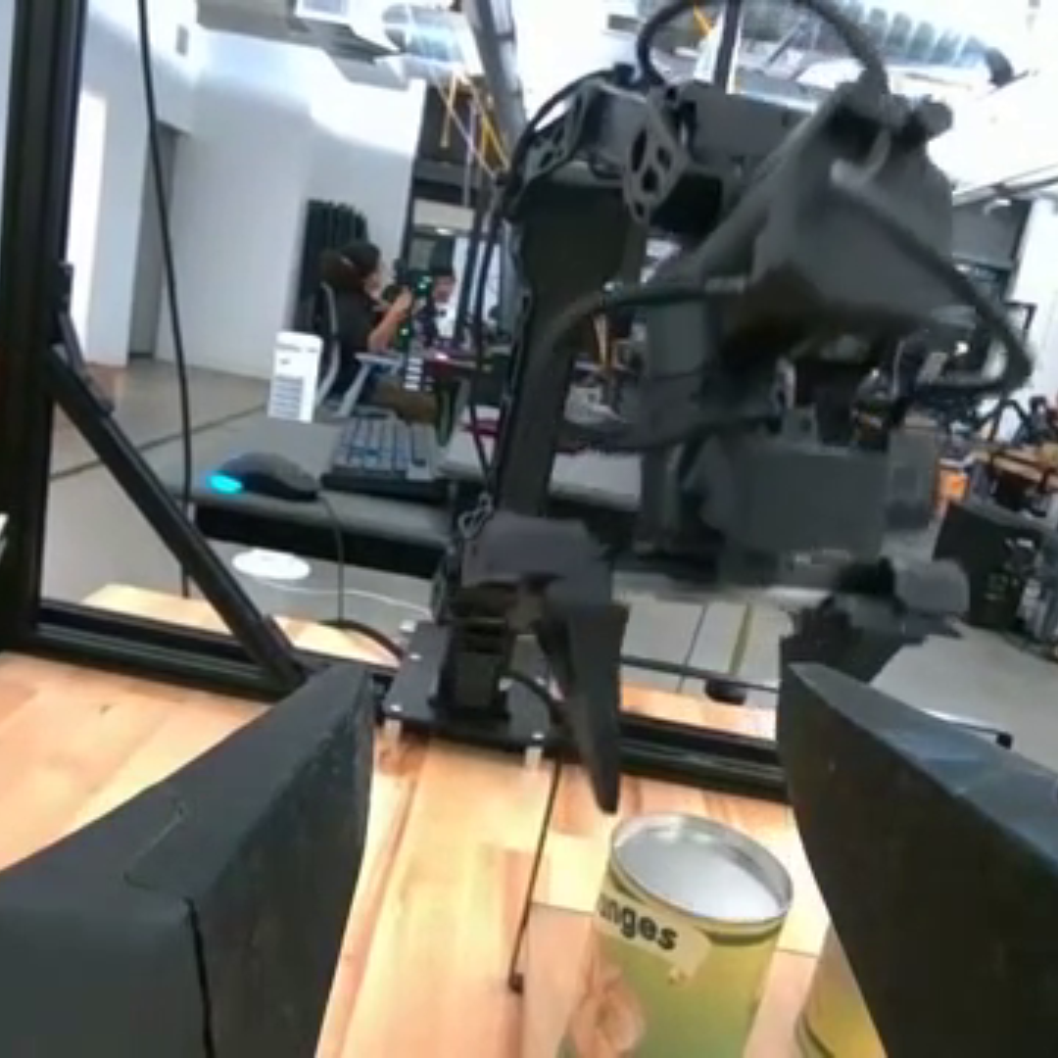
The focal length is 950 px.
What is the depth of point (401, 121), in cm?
500.5
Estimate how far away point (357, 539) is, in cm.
104.2
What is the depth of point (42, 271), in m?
0.663
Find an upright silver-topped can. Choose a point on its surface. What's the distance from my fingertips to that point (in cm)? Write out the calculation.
Where the fingertips would meet: at (591, 696), depth: about 10.9 cm
Upright silver-topped can: at (697, 900), depth: about 33.0 cm
Ahead = object depth - fingertip depth = 33.0 - 10.9 = 22.1 cm
Right of the fingertips: about 5.9 cm
Down from the fingertips: about 10.9 cm
Distance = sqrt(ahead^2 + right^2 + down^2) = sqrt(22.1^2 + 5.9^2 + 10.9^2) = 25.3 cm
